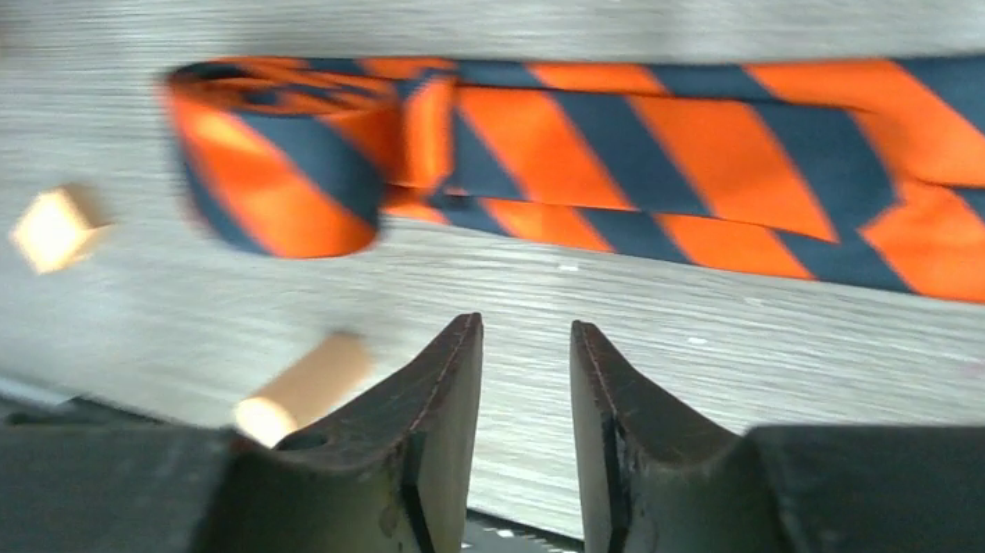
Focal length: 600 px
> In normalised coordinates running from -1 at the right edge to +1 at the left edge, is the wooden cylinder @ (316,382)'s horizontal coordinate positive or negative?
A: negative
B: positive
B
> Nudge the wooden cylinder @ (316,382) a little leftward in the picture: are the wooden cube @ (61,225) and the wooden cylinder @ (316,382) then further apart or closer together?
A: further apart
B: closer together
B
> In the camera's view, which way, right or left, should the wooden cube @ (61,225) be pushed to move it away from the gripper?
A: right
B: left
B
